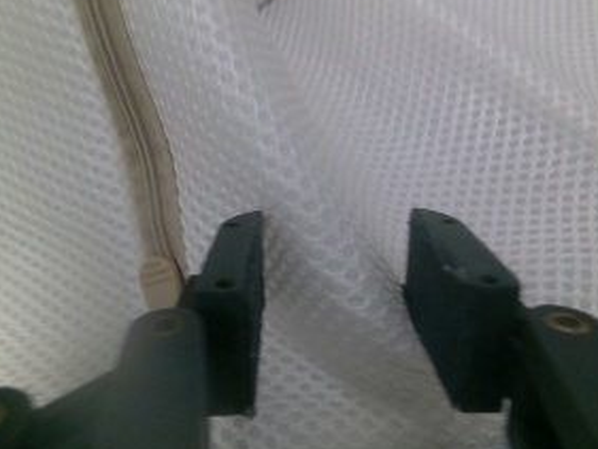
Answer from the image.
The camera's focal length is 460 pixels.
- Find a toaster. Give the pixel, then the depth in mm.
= Can't see any toaster
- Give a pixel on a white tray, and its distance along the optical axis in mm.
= White tray not visible
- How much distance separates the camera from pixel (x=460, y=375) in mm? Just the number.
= 75
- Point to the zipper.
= (x=133, y=169)
